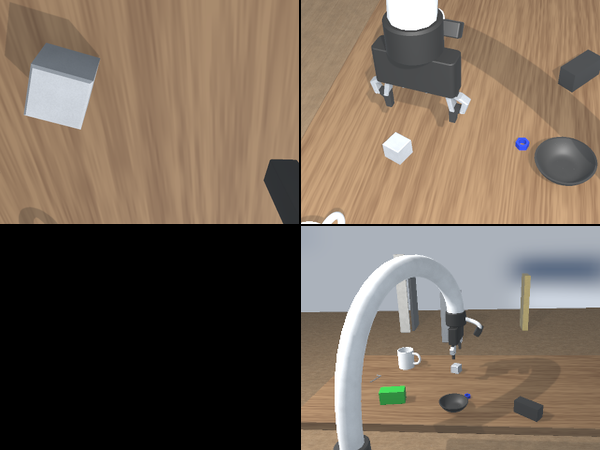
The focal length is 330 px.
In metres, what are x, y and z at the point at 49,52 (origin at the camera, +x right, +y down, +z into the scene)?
(-0.055, -0.033, 0.178)

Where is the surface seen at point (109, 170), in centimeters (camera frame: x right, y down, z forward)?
(-2.9, 4.3, 24.1)

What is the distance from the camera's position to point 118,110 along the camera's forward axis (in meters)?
0.213

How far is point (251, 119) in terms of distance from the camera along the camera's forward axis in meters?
0.218

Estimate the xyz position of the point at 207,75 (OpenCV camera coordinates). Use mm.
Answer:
(35, -22, 200)

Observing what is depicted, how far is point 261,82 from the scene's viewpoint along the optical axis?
0.666 ft

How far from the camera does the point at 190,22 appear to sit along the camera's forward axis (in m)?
0.183

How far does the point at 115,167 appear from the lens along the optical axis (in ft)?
0.786

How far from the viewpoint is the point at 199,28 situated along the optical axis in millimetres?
185

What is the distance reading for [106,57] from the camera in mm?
193

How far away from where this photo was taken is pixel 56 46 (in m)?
0.187

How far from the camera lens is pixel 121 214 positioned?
0.267 meters
